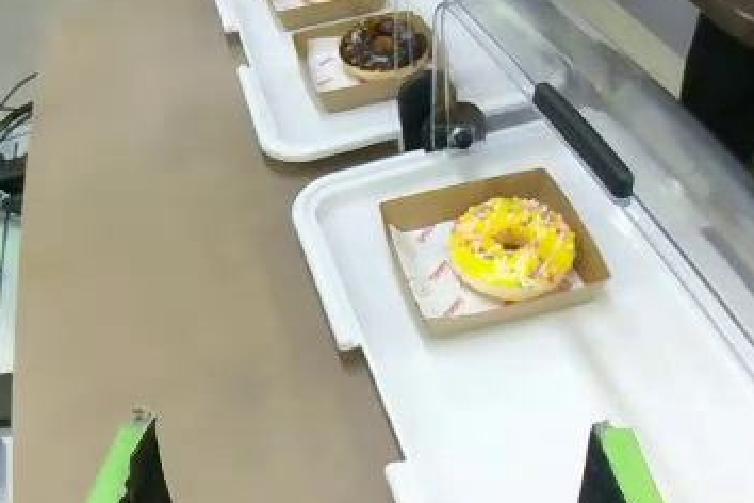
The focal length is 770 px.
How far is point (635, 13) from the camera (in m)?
2.564
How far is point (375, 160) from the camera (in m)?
0.667
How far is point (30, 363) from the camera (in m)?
0.583
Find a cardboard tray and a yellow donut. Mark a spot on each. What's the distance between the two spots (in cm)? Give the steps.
Cardboard tray: at (441, 205), depth ≈ 62.0 cm
Yellow donut: at (512, 248), depth ≈ 56.9 cm
Offset in the image plane ≈ 5.7 cm
Depth offset = 62.0 − 56.9 = 5.1 cm
Total distance = √(offset in the image plane² + depth offset²) = √(5.7² + 5.1²) = 7.6 cm
